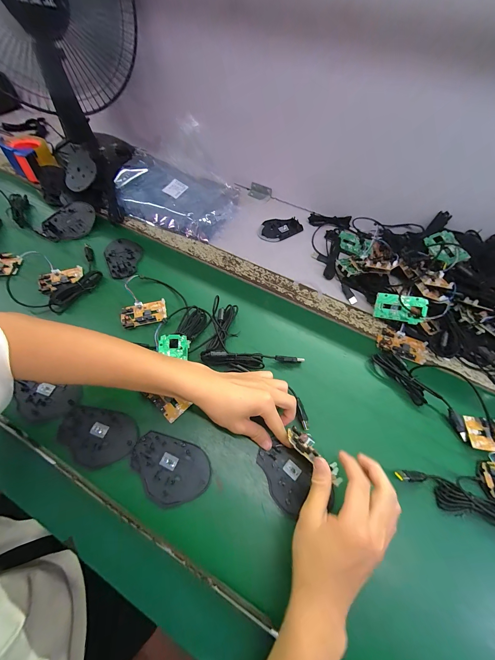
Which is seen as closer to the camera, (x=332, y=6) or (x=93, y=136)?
(x=332, y=6)

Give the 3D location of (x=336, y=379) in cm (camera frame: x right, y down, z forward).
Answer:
(14.8, 8.3, 41.2)

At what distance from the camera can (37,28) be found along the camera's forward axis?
501 millimetres

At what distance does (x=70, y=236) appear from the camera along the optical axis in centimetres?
56.2

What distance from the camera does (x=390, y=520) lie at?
0.789ft

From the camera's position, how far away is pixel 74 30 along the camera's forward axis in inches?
19.35

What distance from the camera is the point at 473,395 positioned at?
39.7 cm

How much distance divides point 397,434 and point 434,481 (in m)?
0.067

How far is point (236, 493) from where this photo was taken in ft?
1.061

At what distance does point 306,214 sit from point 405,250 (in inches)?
9.56

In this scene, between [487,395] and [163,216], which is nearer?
[487,395]

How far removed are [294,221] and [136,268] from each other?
384mm

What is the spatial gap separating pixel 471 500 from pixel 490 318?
0.285 meters

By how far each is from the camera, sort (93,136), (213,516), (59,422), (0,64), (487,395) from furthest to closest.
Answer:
(93,136) → (0,64) → (487,395) → (59,422) → (213,516)

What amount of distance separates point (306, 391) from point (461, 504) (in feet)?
0.773

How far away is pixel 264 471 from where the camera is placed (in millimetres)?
336

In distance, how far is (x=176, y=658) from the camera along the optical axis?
72.6cm

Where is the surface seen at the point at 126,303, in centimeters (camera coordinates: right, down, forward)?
(-23.5, -5.2, 48.0)

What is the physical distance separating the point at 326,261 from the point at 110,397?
488 millimetres

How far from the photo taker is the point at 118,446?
0.343 m

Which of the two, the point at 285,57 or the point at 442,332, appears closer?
the point at 442,332

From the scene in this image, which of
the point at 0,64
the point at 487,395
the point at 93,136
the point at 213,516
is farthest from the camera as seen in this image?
the point at 93,136

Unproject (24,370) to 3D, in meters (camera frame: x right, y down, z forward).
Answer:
(-0.246, 0.045, 0.272)
